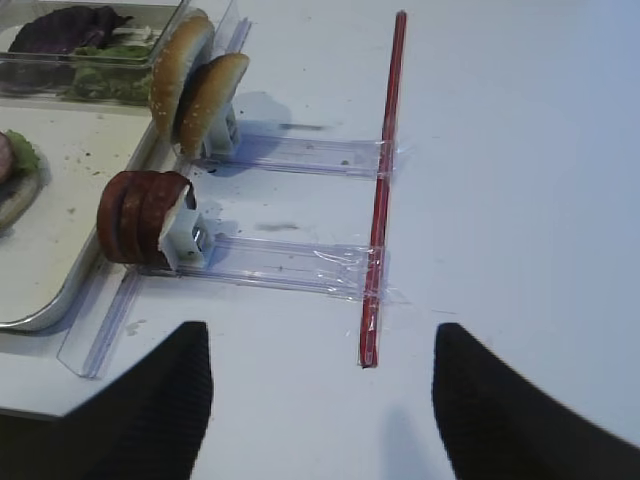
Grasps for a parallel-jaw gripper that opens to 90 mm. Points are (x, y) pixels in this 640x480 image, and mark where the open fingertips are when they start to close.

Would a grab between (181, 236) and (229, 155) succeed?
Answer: No

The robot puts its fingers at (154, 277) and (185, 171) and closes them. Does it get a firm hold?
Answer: Yes

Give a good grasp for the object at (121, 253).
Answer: [[83, 253], [215, 196]]

